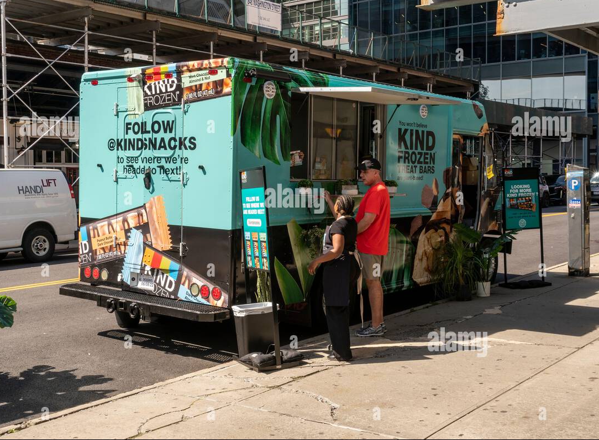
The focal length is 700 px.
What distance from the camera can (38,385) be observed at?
6.56m

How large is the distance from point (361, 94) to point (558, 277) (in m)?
6.66

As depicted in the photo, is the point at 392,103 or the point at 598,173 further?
the point at 598,173

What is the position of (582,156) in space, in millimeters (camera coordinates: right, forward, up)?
(22661, 56386, 5094)

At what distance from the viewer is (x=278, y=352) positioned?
6.83m

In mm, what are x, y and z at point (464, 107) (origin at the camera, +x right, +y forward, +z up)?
(2598, 11070, 1776)

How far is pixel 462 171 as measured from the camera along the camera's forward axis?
11.3 m

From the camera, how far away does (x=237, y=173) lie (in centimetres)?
726

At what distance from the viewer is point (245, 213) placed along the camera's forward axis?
6997mm

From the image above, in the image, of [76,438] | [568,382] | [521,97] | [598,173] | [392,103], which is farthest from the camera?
[521,97]

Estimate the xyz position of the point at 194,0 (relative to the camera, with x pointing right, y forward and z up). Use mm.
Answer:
(-3691, 24589, 7689)

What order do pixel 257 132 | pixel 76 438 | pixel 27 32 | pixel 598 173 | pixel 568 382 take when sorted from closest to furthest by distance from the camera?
1. pixel 76 438
2. pixel 568 382
3. pixel 257 132
4. pixel 27 32
5. pixel 598 173

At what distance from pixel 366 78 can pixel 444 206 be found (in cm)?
2622

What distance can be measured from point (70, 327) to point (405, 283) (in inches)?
178

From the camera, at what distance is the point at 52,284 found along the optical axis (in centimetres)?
1234

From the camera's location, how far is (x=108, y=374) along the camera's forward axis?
694 centimetres

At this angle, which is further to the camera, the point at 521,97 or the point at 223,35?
the point at 521,97

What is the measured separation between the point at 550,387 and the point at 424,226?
4.25 meters

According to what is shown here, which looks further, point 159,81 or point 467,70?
point 467,70

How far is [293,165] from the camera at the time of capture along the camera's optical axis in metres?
7.99

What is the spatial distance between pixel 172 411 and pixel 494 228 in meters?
8.29

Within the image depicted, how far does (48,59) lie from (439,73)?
24.0m

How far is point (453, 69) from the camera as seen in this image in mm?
43978
